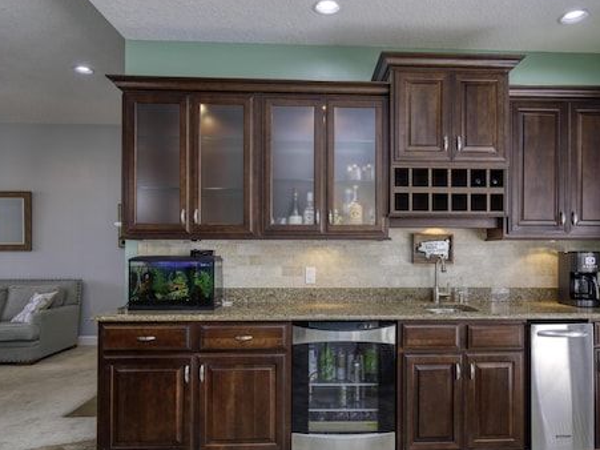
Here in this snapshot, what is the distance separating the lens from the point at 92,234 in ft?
21.4

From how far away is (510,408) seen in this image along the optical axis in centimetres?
256

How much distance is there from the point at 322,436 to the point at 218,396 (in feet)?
2.13

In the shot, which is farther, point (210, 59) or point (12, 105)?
point (12, 105)

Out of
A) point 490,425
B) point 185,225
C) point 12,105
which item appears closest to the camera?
point 490,425

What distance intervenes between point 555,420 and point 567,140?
5.96ft

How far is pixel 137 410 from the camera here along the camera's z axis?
8.83 feet

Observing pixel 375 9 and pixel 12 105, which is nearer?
pixel 375 9

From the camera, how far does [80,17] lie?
11.9 ft

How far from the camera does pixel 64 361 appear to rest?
5698 millimetres

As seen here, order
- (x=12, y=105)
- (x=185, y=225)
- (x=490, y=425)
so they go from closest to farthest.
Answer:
1. (x=490, y=425)
2. (x=185, y=225)
3. (x=12, y=105)

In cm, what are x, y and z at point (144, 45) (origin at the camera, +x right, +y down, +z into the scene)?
(-108, -125, 343)

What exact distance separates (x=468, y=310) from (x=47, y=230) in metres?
5.81

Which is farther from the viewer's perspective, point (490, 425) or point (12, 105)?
point (12, 105)

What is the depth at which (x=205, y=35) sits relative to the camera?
3322 millimetres

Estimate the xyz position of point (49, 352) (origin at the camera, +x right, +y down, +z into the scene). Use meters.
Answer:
(-3.01, 1.56, 5.85)

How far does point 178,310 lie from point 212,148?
1050 mm

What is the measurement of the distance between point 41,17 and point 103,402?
2.79m

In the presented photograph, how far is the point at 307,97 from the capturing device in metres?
3.03

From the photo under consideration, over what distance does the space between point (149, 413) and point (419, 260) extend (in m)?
2.00

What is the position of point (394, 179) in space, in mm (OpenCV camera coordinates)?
(620, -298, 2953)

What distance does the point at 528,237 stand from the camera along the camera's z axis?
2956 mm

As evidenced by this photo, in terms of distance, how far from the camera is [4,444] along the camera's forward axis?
3295 mm
